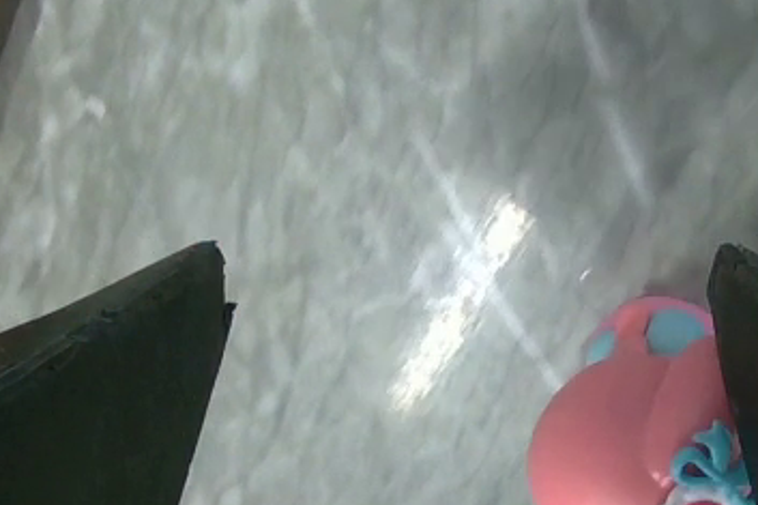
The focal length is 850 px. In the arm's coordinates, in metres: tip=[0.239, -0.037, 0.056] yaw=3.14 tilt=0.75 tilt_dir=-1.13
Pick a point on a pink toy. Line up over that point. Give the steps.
Pink toy: at (640, 488)
Going straight down, the gripper lands at: (555, 203)
Error right in the image ≈ 0.033 m
Error up in the image ≈ -0.032 m
Image right, in the arm's axes = (cos(yaw), sin(yaw)) = (cos(3.14), sin(3.14)) = (-1.000, 0.002)
Image up, in the arm's axes = (-sin(yaw), cos(yaw)) = (-0.002, -1.000)
Move = error right × image right + error up × image up = 0.033 × (-1.000, 0.002) + (-0.032) × (-0.002, -1.000) = (-0.033, 0.032) m
Goal = tip + move = (0.239, -0.037) + (-0.033, 0.032) = (0.206, -0.005) m
Length of the move = √((-0.033)² + 0.032²) = 0.046 m
Lined up to begin with (within 0.02 m)? 0.046 ≥ 0.02, so no
